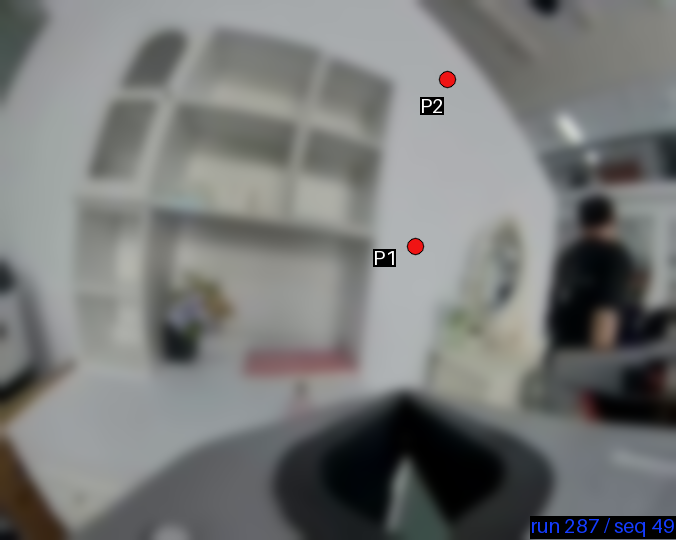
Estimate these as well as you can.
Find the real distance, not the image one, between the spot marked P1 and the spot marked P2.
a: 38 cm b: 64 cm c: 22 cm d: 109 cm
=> d
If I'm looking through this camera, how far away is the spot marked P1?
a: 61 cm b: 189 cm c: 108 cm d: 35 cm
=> c
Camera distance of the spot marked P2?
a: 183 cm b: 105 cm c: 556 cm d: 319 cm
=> b
